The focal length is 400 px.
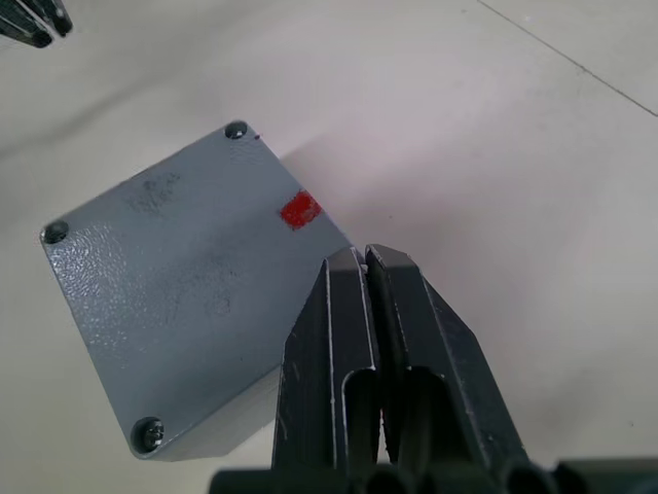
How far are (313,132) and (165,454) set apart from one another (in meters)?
0.143

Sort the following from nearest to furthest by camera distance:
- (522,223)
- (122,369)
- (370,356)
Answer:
(370,356) < (122,369) < (522,223)

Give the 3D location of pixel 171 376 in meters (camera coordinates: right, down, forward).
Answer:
(-0.037, 0.031, 0.094)

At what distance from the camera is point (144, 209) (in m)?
0.112

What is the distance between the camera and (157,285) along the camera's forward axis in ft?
0.348

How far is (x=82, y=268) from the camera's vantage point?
10.5 centimetres

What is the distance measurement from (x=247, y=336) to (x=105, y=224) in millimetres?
53

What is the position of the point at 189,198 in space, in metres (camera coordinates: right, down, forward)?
(-0.041, -0.013, 0.118)

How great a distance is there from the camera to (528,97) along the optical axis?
0.189 meters

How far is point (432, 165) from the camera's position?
0.572 feet

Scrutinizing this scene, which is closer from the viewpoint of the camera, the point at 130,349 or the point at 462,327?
the point at 462,327

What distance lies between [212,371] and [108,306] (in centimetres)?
3.5

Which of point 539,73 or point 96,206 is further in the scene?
point 539,73

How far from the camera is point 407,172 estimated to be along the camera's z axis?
17.3cm

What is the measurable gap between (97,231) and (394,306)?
0.087 meters

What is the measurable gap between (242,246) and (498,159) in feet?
0.400

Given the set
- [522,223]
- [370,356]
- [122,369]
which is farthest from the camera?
[522,223]

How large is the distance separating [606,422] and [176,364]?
121mm

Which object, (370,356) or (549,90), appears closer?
(370,356)

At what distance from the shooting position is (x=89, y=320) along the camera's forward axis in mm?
103

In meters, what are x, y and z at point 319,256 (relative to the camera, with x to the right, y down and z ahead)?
(-0.003, 0.004, 0.105)

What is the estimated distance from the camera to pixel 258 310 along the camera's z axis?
0.099 meters

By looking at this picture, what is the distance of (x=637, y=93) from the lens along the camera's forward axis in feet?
0.610
